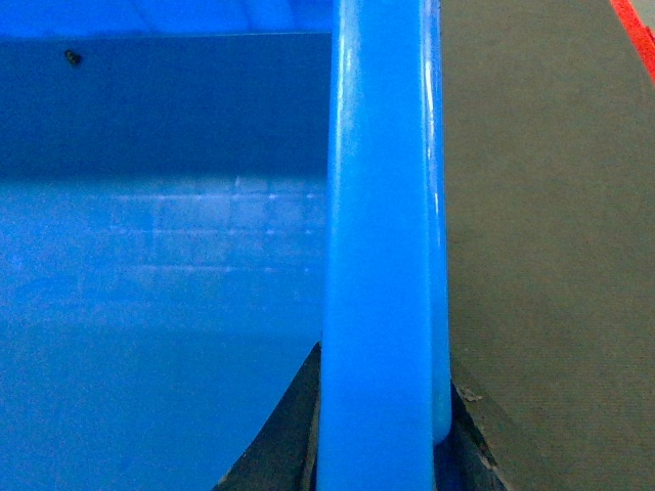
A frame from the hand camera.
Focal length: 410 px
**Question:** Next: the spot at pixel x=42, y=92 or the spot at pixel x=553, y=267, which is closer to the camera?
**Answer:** Pretty sure it's the spot at pixel x=42, y=92.

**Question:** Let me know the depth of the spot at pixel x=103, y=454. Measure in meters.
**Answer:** Approximately 0.209 m.

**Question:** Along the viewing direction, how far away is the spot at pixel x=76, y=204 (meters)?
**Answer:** Roughly 0.245 m from the viewpoint.

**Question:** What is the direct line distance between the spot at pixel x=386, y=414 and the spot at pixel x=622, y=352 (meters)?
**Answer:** 0.368 m or so.

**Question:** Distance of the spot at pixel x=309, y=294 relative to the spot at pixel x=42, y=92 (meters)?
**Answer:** I get 0.218 m.

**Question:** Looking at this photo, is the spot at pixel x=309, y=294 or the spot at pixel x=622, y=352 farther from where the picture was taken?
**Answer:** The spot at pixel x=622, y=352 is further.

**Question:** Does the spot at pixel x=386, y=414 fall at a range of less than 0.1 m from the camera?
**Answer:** yes

